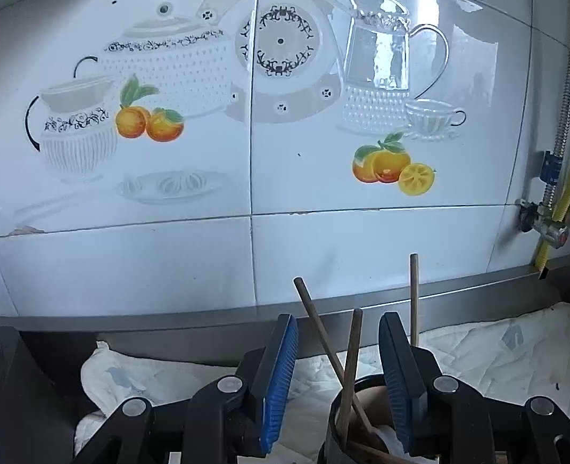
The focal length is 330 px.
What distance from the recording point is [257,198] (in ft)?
1.040

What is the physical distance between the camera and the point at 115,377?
1.052ft

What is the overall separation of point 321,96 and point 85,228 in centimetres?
26.8

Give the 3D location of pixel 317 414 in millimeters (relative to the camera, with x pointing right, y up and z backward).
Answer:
(32, -218, -347)

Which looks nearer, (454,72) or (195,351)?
(454,72)

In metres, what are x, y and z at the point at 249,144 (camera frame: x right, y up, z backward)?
(-0.034, 0.079, -0.293)

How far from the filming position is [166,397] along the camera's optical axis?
34.8 cm

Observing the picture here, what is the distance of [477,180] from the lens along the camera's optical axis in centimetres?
35.0

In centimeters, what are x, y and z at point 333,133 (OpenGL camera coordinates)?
(4.5, 9.4, -30.1)

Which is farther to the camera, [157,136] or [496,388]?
[496,388]

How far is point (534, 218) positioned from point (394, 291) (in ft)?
0.775

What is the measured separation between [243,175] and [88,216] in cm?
16.7

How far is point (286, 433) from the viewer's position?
12.80 inches

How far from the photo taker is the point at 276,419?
0.275 ft

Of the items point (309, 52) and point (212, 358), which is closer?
point (309, 52)

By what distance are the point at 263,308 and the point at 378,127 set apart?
0.759 ft

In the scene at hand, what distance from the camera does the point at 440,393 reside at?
2.68 inches

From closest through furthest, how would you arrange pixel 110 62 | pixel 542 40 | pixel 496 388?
1. pixel 110 62
2. pixel 542 40
3. pixel 496 388

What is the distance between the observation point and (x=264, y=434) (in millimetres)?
73

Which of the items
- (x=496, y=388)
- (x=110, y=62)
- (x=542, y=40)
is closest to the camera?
(x=110, y=62)

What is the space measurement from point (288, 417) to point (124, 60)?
410mm

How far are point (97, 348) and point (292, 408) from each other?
0.797 feet

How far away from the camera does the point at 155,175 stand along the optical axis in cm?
28.9
